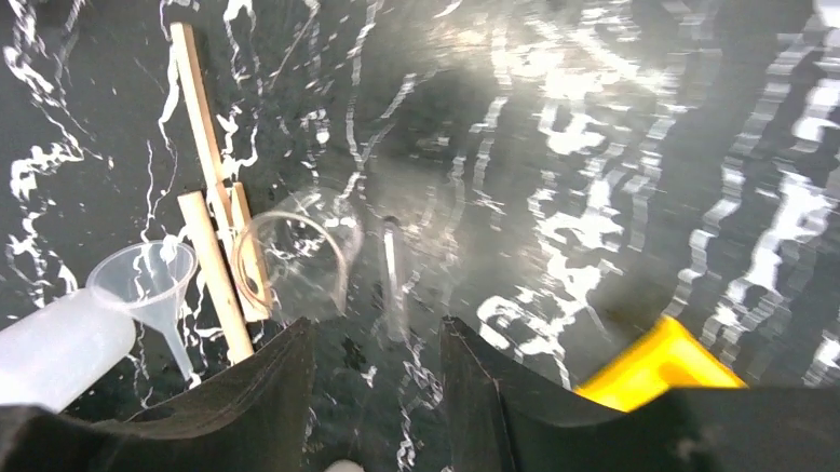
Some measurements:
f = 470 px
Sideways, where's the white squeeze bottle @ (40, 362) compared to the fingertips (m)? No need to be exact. Roughly 0.19 m left for the white squeeze bottle @ (40, 362).
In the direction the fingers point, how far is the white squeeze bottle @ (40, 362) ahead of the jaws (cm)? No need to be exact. 5 cm more.
